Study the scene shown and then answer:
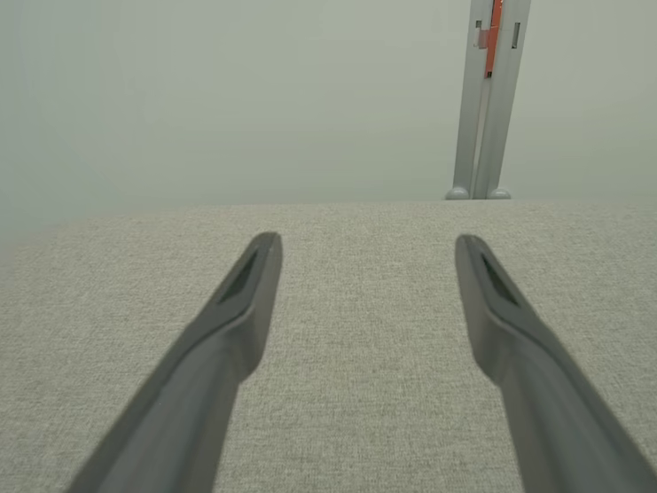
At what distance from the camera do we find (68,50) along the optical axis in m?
0.629

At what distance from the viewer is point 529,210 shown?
39.1 cm

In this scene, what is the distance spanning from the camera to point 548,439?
64mm

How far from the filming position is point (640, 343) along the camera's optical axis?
241 mm

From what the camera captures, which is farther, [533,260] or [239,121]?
[239,121]

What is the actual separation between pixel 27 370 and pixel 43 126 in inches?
22.75

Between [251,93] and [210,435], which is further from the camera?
[251,93]

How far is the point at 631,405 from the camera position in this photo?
0.209m

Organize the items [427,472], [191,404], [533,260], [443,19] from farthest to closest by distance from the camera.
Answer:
[443,19] > [533,260] > [427,472] > [191,404]

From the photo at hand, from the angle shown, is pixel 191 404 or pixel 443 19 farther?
pixel 443 19

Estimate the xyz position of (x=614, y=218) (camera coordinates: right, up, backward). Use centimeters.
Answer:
(25.6, 2.5, -37.0)

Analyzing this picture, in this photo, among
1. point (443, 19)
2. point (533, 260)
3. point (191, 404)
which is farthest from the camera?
point (443, 19)

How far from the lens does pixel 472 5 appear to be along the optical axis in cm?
57.0

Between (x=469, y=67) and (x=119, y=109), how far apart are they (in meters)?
0.539

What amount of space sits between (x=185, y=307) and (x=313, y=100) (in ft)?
1.478

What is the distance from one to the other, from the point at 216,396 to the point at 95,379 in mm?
216

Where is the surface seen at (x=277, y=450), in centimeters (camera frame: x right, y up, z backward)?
(-2.3, -9.5, -20.6)

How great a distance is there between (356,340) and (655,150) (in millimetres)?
681

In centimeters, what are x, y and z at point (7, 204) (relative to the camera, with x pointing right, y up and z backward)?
(-56.6, 7.5, -77.5)

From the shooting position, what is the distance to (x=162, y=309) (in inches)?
11.60

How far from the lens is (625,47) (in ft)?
1.889

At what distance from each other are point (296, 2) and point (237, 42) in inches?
4.03

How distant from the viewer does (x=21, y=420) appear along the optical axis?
0.232 metres
